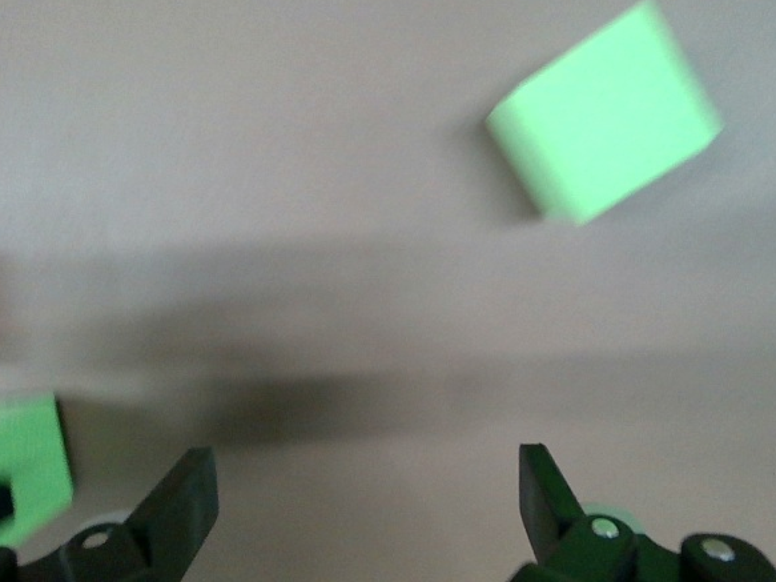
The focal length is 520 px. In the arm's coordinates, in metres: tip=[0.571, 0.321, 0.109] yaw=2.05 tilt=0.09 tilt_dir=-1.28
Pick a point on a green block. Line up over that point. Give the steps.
Green block: at (618, 112)
Spot straight below the gripper: (400, 353)
Offset right in the image ≈ 0.092 m
Offset up in the image ≈ 0.114 m
Image right, in the arm's axes = (cos(yaw), sin(yaw)) = (cos(2.05), sin(2.05)) = (-0.461, 0.887)
Image up, in the arm's axes = (-sin(yaw), cos(yaw)) = (-0.887, -0.461)
Move = offset right * image right + offset up * image up = 0.092 * (-0.461, 0.887) + 0.114 * (-0.887, -0.461) = (-0.144, 0.029) m
Goal = tip + move = (0.571, 0.321) + (-0.144, 0.029) = (0.427, 0.350) m
Distance to move = sqrt((-0.144)^2 + 0.029^2) = 0.147 m
Lined up already (within 0.02 m)? 0.147 >= 0.02, so no
